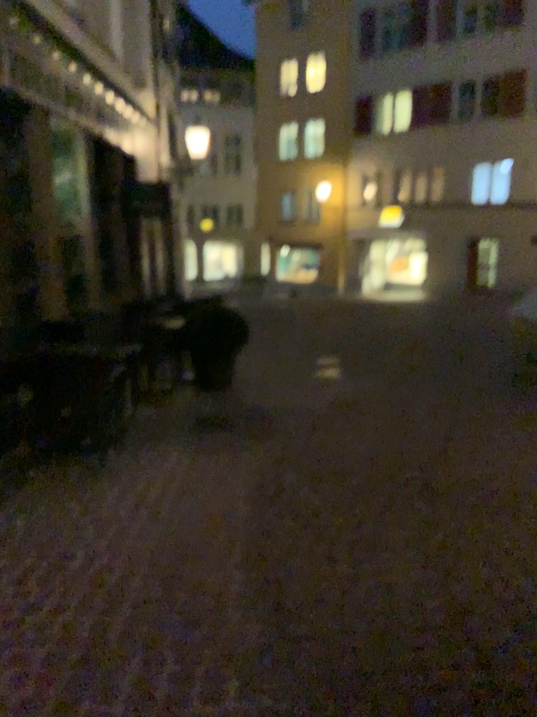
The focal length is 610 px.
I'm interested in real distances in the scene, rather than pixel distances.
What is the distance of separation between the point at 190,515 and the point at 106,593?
2.81 feet

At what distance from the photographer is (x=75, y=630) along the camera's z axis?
219 centimetres

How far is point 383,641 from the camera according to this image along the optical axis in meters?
2.09

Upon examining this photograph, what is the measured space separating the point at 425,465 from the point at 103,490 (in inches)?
75.0

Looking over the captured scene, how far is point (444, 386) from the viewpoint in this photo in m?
4.67

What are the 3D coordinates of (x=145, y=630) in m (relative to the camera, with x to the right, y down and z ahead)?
(-0.44, 1.01, 2.20)

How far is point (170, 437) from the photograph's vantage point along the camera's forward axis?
4.22m

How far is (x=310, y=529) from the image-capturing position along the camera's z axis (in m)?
2.97

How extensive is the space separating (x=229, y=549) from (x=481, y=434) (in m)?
1.80

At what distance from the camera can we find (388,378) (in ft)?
16.4

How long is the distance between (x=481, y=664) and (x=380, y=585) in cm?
52

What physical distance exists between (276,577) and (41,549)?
1123mm

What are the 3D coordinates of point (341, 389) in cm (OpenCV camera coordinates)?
(59, 31, 485)

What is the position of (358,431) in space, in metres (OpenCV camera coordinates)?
(0.60, 0.54, 4.03)

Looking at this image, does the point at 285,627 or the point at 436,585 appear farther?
the point at 436,585

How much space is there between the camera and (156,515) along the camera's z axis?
10.7 feet

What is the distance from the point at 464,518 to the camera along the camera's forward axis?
2742 mm

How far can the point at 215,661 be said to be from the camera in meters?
2.02

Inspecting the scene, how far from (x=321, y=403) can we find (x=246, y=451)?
2.89ft
